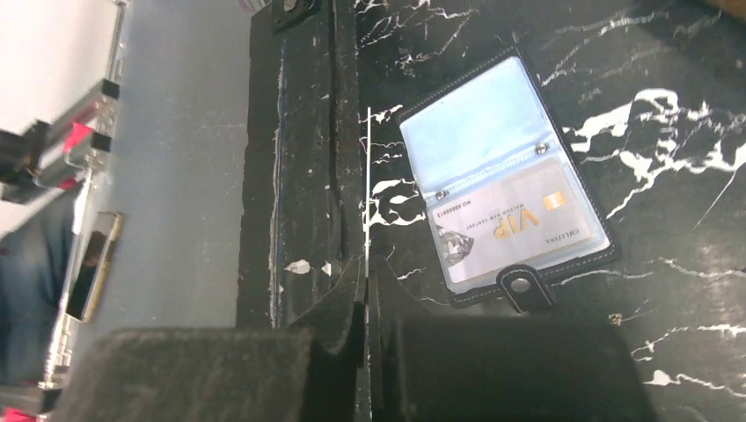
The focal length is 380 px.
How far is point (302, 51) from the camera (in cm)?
41.3
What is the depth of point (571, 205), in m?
0.217
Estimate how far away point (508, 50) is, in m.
0.268
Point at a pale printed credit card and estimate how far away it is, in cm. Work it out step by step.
Pixel: (516, 220)
Edge pixels: (439, 247), (575, 196)
Size in pixels = sqrt((575 - 439)^2 + (247 - 196)^2) = 145 px
True size: about 8.8 cm
Depth = focal length * true size / size in pixels = 380 * 8.8 / 145 = 23.1 cm
